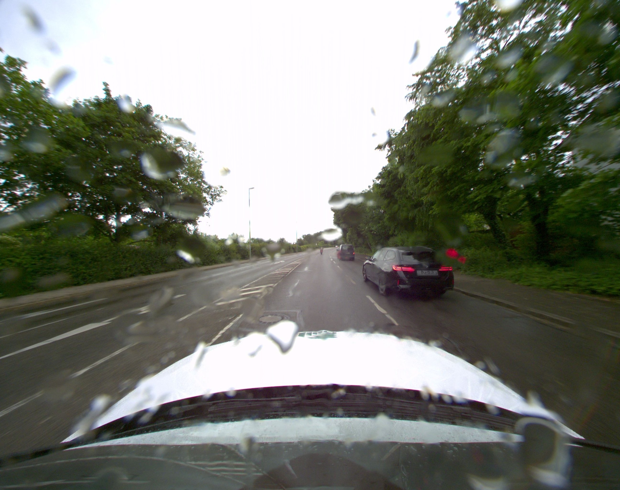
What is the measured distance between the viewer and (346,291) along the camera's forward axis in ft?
25.5

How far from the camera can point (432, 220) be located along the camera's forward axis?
13.8 metres

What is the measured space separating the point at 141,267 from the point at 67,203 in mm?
4773

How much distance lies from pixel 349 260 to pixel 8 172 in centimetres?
2339

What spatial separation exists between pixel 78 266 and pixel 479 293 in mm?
16981

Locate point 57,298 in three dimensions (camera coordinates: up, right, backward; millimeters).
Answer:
(-1975, -9413, -8496)

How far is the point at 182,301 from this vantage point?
7117mm

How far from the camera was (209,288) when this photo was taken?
9174 mm

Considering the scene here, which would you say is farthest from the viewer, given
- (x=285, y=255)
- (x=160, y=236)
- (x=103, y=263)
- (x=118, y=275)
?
(x=285, y=255)

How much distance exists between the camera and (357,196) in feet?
118

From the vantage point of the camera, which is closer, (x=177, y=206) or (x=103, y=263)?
(x=103, y=263)

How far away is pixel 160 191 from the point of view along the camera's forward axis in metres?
14.6

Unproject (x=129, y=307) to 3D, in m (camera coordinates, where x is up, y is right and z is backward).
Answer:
(-1.80, -5.30, -6.63)

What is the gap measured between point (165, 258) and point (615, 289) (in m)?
21.5

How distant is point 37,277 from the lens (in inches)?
378

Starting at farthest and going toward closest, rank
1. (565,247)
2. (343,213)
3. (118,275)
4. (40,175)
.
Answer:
(343,213)
(118,275)
(40,175)
(565,247)

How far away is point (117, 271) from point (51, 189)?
5.79m

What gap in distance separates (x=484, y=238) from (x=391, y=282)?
11954 millimetres

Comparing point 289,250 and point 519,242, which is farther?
point 289,250

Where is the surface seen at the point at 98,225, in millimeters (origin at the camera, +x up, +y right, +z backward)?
(1088, -12899, -13854)

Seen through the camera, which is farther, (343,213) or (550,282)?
(343,213)

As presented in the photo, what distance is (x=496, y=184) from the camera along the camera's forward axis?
765 centimetres

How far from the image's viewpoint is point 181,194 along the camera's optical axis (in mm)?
17610
